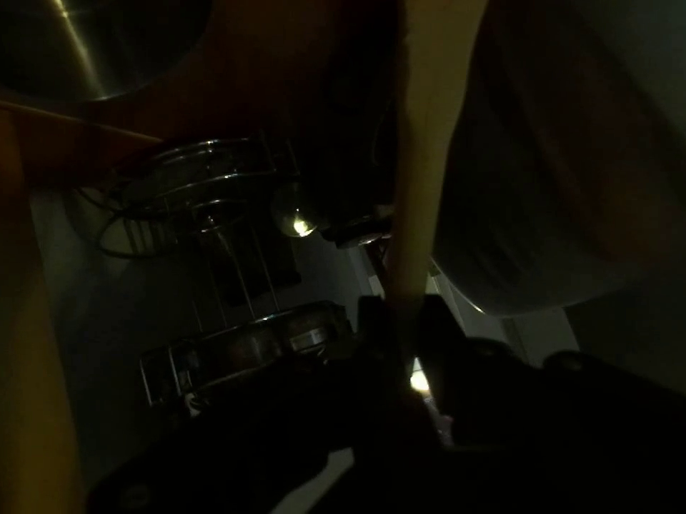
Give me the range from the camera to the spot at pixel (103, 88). 8 in or so.
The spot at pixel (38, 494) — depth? It's roughly 9 in from the lens.
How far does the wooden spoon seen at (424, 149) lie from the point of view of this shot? Around 5 in.
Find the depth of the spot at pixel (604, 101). 8 in or so.
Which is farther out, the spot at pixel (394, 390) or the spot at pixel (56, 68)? Farther: the spot at pixel (56, 68)
